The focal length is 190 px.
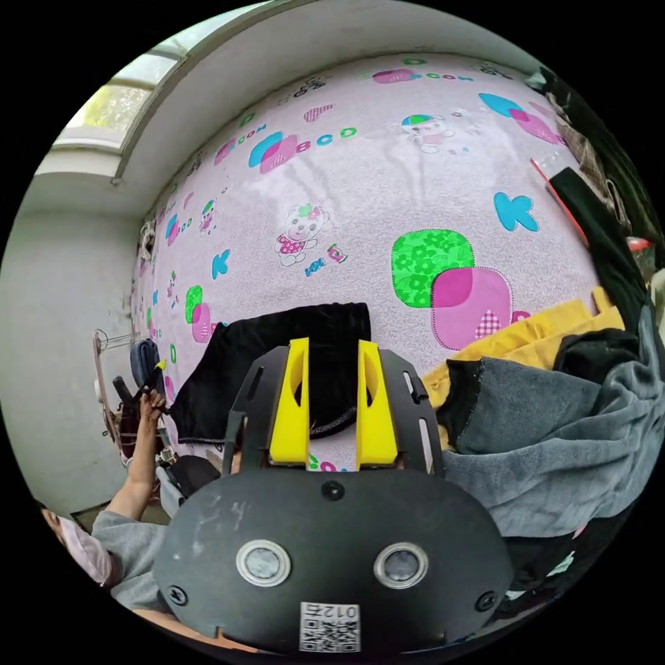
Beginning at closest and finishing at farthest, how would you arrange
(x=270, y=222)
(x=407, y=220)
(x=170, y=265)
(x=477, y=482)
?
(x=477, y=482), (x=407, y=220), (x=270, y=222), (x=170, y=265)

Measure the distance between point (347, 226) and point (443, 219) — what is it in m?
0.249

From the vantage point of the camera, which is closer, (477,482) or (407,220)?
(477,482)

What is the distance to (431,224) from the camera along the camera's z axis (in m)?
0.384

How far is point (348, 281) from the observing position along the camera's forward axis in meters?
0.484

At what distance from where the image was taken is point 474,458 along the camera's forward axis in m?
0.256

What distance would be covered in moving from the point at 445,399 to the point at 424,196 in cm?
49.0

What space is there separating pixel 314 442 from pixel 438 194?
2.536 feet

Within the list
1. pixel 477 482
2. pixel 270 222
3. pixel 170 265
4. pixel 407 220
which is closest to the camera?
pixel 477 482

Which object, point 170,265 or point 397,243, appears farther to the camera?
point 170,265

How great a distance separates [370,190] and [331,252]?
210 millimetres

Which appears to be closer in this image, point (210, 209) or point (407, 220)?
point (407, 220)

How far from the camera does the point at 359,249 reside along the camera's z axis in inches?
18.33

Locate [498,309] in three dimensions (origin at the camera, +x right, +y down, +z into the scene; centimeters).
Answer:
(36.7, -7.1, 34.2)

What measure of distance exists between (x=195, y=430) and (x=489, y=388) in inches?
50.13

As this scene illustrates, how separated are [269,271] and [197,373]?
1.992 ft

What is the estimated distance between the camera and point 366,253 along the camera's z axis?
0.460 m

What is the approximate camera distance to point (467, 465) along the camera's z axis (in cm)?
26.1

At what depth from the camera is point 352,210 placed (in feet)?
1.516

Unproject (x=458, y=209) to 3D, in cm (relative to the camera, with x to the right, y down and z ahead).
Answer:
(30.1, -31.8, 35.0)

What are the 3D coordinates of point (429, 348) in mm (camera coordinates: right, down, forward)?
(217, 16, 417)

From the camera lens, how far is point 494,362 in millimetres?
275

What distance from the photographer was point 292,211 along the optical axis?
1.772 feet
